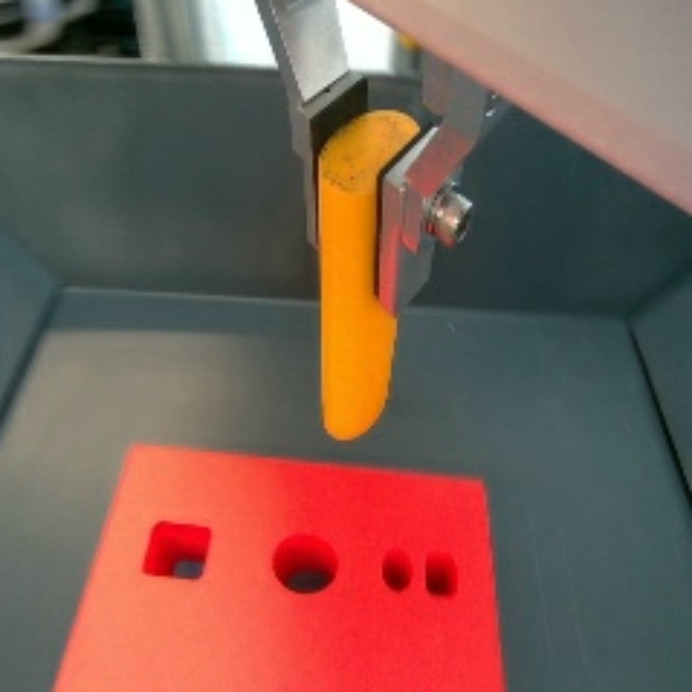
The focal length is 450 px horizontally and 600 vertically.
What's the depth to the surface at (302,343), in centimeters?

39.8cm

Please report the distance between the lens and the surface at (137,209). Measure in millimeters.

381mm

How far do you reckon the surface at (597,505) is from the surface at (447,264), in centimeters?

18.4cm

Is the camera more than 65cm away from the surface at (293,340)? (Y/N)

N

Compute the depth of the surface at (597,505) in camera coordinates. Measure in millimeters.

333mm

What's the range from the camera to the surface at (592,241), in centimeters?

38.2cm

